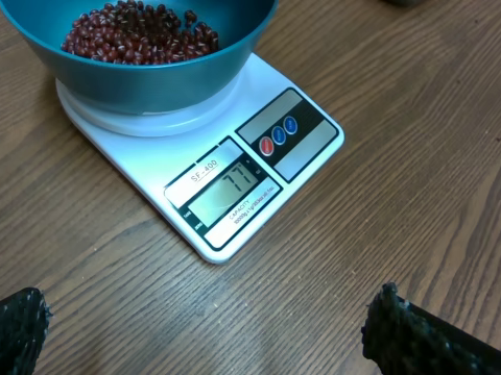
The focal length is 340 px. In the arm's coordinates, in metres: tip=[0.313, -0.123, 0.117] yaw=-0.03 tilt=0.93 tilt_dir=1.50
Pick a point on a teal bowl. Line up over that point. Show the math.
Teal bowl: at (129, 89)
Spot straight below the gripper: (196, 337)
Error right in the picture: about -0.043 m
Error up in the picture: about 0.117 m
Picture right, in the arm's axes = (cos(yaw), sin(yaw)) = (cos(-0.03), sin(-0.03)) = (1.000, -0.030)
Picture up, in the arm's axes = (-sin(yaw), cos(yaw)) = (0.030, 1.000)
Move = error right * picture right + error up * picture up = -0.043 * (1.000, -0.030) + 0.117 * (0.030, 1.000) = (-0.039, 0.118) m
Target = tip + move = (0.313, -0.123) + (-0.039, 0.118) = (0.274, -0.005) m
Distance to move = sqrt((-0.039)^2 + 0.118^2) = 0.124 m
Lined up before moving (within 0.02 m)? 0.124 >= 0.02, so no
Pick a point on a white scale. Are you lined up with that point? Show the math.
White scale: at (219, 157)
Spot straight below the gripper: (196, 337)
Error right in the picture: about 0.012 m
Error up in the picture: about 0.116 m
Picture right, in the arm's axes = (cos(yaw), sin(yaw)) = (cos(-0.03), sin(-0.03)) = (1.000, -0.030)
Picture up, in the arm's axes = (-sin(yaw), cos(yaw)) = (0.030, 1.000)
Move = error right * picture right + error up * picture up = 0.012 * (1.000, -0.030) + 0.116 * (0.030, 1.000) = (0.015, 0.116) m
Target = tip + move = (0.313, -0.123) + (0.015, 0.116) = (0.328, -0.007) m
Distance to move = sqrt(0.015^2 + 0.116^2) = 0.117 m
Lined up (within 0.02 m)? 0.117 >= 0.02, so no
